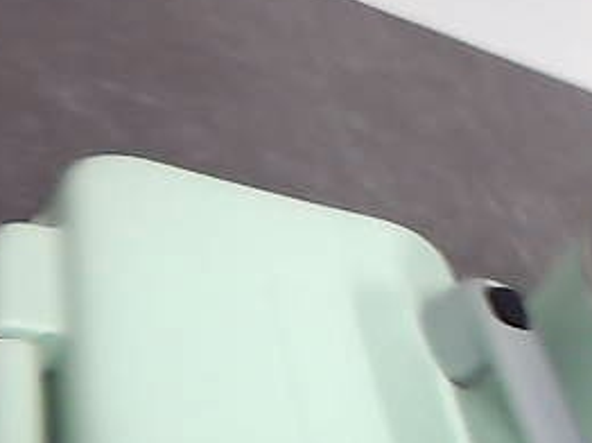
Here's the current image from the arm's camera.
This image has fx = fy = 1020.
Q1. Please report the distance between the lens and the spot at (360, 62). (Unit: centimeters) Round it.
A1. 73 cm

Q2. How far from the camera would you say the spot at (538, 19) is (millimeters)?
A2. 860 mm

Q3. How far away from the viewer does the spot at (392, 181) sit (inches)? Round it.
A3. 25 in

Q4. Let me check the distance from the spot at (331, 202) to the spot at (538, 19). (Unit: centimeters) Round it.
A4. 36 cm

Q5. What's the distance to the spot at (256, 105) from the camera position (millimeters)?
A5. 626 mm

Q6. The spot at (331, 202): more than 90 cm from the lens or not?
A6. No

